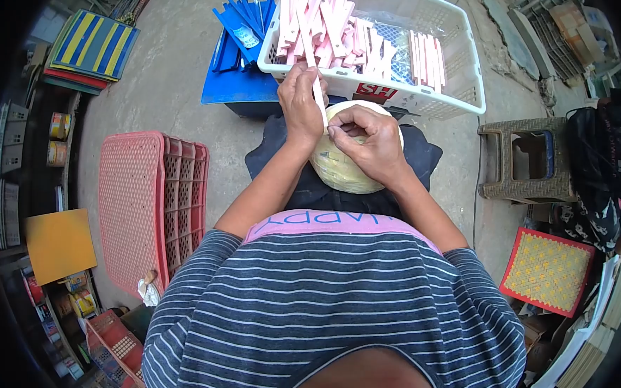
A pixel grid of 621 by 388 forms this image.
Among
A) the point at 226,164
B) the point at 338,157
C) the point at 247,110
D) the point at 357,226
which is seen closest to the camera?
the point at 357,226

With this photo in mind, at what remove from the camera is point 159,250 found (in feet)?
1.77

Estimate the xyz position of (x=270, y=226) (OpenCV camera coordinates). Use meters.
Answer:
(-0.042, 0.035, 0.226)

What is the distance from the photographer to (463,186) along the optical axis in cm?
79.9

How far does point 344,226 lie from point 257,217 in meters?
0.13

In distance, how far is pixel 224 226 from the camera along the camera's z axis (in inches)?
11.56

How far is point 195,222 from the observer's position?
75.8cm

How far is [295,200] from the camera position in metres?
0.40

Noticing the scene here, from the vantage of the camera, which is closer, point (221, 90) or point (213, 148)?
point (221, 90)

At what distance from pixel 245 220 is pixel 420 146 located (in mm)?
347

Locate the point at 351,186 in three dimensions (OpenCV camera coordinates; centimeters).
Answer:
(6.5, -1.2, 34.3)

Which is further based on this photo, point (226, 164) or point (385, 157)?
point (226, 164)

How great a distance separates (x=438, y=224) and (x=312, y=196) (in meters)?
0.23

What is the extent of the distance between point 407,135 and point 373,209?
163mm

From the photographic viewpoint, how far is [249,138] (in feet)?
2.67

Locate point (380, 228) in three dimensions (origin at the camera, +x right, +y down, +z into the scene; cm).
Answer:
(7.2, 3.5, 21.3)

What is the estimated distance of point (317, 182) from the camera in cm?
40.1

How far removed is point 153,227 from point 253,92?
19.42 inches

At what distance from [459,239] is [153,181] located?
2.474 ft

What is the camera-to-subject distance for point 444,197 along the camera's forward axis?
0.80m

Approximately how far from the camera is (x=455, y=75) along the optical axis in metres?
0.41

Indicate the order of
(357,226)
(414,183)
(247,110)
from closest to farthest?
(357,226) < (414,183) < (247,110)

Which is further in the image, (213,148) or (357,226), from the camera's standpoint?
(213,148)
